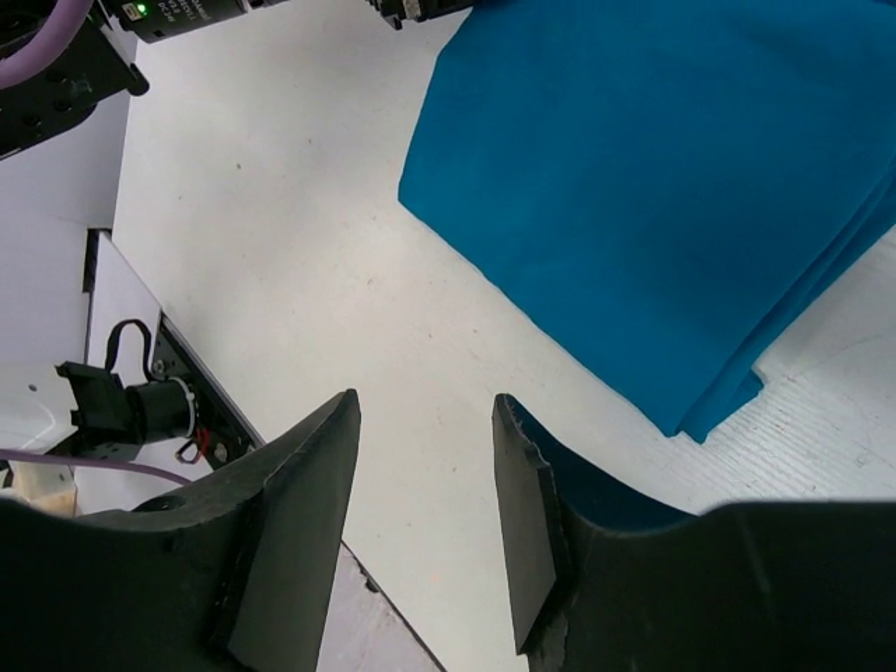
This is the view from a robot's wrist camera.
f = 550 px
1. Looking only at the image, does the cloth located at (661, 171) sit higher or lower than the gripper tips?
higher
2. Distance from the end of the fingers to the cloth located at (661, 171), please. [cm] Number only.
16.1
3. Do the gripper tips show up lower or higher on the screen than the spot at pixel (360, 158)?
lower
